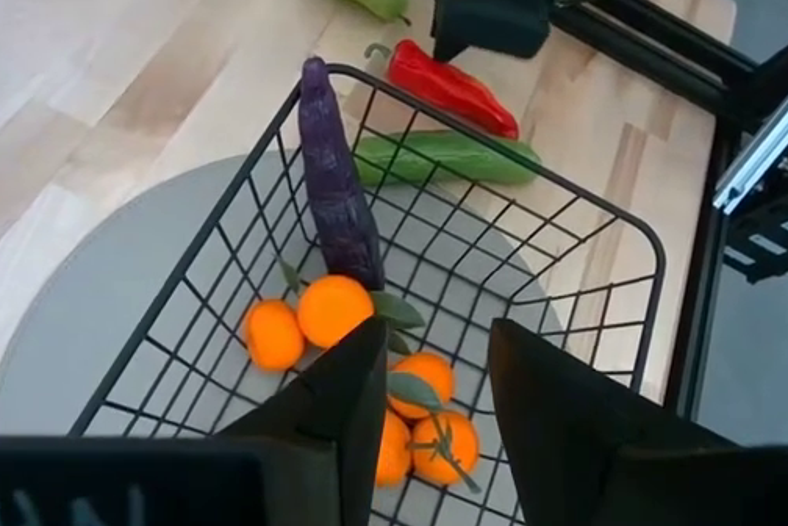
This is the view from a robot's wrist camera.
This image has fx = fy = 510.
(1) In the camera image, which side of the purple eggplant is the hand on: right or left?
Solution: right
(2) In which horizontal direction in the image should the gripper be moved to line up with the small oranges?
Solution: left
(3) Which vertical direction in the frame gets the small oranges over to the purple eggplant?
Solution: up
